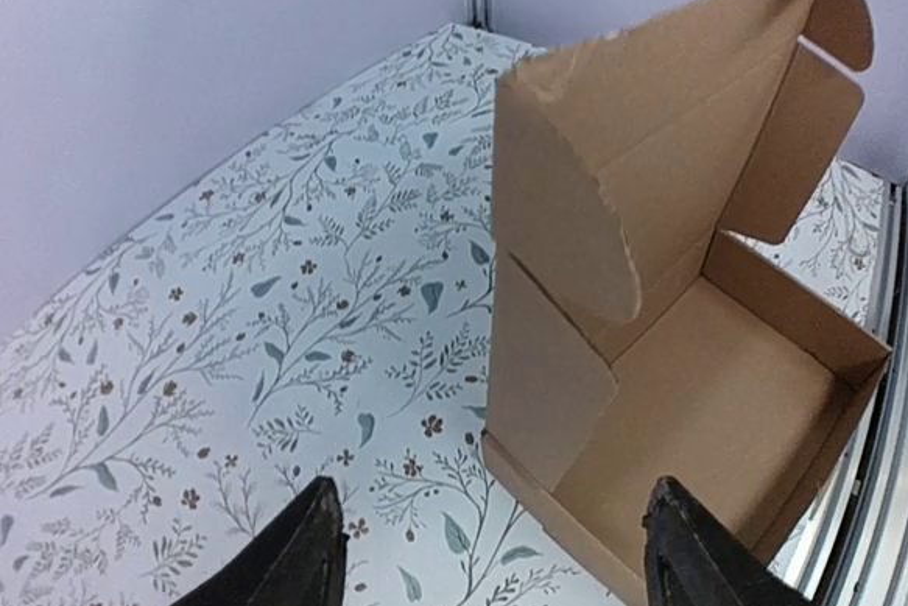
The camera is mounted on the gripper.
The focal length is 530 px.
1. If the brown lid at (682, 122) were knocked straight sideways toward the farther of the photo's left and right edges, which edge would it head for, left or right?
left
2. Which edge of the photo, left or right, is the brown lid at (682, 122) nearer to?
right
